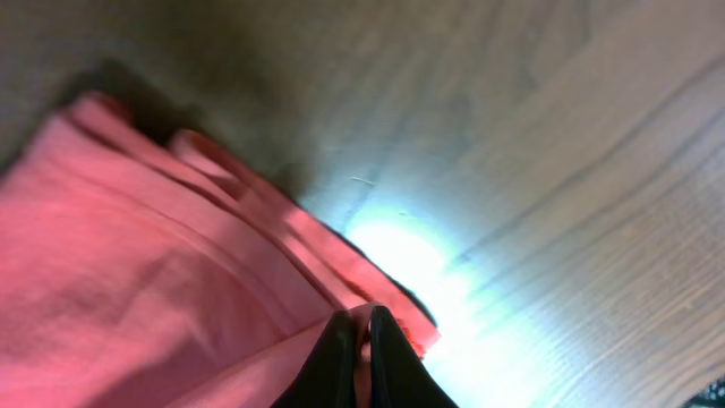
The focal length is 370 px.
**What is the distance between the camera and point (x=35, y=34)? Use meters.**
I'd say 0.114 m.

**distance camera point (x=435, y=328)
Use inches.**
7.4 in or so.

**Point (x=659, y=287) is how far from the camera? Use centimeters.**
It's 20.7 cm away.

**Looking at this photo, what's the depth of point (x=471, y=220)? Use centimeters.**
I'd estimate 16.8 cm.

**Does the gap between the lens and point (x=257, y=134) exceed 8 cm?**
yes

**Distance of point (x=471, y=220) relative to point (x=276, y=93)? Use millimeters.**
Approximately 100 mm.

